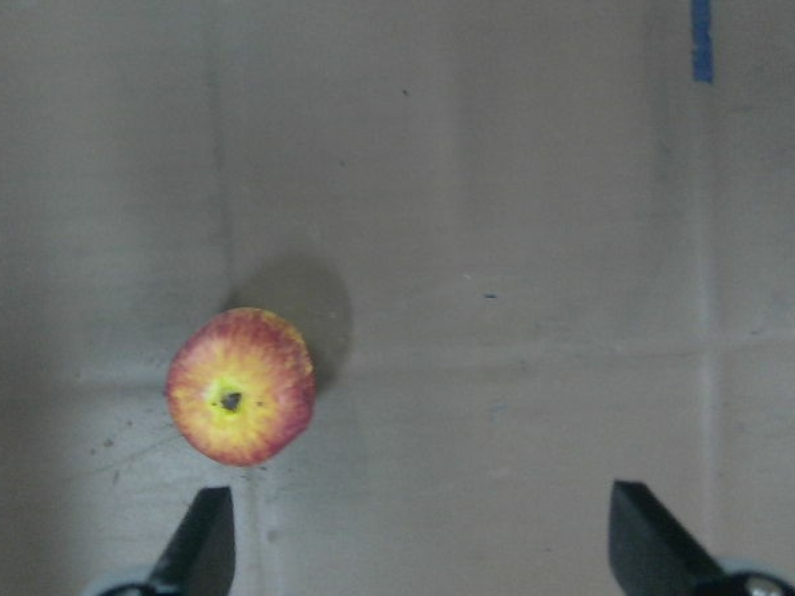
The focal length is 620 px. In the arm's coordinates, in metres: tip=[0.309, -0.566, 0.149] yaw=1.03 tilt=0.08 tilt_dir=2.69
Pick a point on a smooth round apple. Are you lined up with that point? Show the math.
Smooth round apple: at (241, 389)
Going straight down, the gripper lands at: (400, 382)
Error right in the image ≈ -0.069 m
Error up in the image ≈ 0.010 m
Image right, in the arm's axes = (cos(yaw), sin(yaw)) = (cos(1.03), sin(1.03)) = (0.515, 0.857)
Image up, in the arm's axes = (-sin(yaw), cos(yaw)) = (-0.857, 0.515)
Move = error right * image right + error up * image up = -0.069 * (0.515, 0.857) + 0.010 * (-0.857, 0.515) = (-0.044, -0.054) m
Target = tip + move = (0.309, -0.566) + (-0.044, -0.054) = (0.265, -0.620) m
Length of the move = sqrt((-0.044)^2 + (-0.054)^2) = 0.070 m
Lined up (within 0.02 m)? 0.070 >= 0.02, so no
